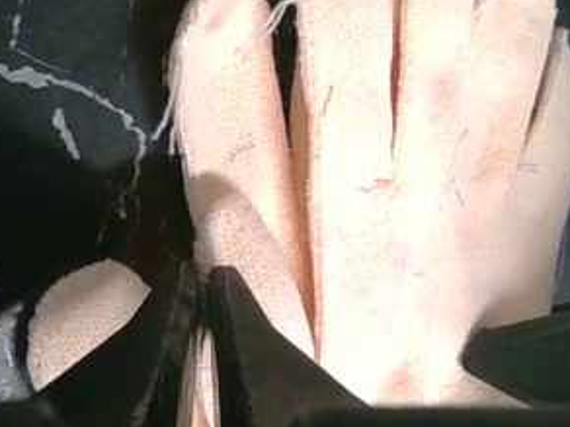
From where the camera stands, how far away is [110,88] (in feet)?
0.473

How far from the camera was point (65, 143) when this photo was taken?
0.462 feet

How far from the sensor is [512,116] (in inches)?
8.44

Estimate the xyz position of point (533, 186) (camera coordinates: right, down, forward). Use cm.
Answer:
(7.1, -0.8, 22.8)

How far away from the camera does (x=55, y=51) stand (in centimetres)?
13.4

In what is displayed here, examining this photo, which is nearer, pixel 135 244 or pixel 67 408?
pixel 67 408

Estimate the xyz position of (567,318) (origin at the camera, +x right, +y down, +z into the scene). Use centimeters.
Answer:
(7.8, 2.9, 22.2)

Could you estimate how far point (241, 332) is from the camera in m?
0.104

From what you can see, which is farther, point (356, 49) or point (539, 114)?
point (539, 114)

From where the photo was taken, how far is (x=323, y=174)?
0.172 meters

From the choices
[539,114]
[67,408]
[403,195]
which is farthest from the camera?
[539,114]

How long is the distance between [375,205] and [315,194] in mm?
21

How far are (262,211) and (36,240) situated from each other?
0.049 m

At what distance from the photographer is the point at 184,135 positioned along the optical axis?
0.154 m

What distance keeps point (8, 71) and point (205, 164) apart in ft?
0.148

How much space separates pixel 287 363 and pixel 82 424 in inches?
1.17

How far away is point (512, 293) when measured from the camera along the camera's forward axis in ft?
0.769

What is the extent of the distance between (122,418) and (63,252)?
79mm

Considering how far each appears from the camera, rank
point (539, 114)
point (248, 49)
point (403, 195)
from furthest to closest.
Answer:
point (539, 114) → point (403, 195) → point (248, 49)

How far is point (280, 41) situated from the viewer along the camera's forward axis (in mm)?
172

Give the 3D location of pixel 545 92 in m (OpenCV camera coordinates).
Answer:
(0.073, -0.035, 0.224)

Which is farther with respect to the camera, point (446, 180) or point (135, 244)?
point (446, 180)
